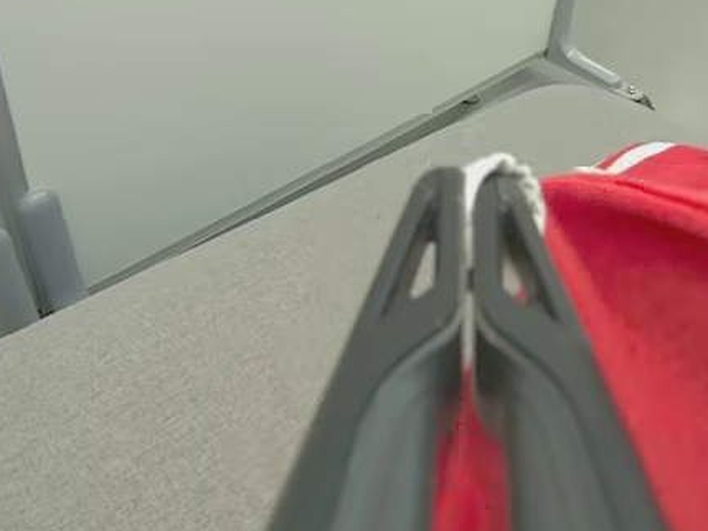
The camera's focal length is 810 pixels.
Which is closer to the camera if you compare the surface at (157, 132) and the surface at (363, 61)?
the surface at (157, 132)

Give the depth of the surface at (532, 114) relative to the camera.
about 78 centimeters

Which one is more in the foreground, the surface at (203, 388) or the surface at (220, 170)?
the surface at (203, 388)

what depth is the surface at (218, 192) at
about 99 centimeters

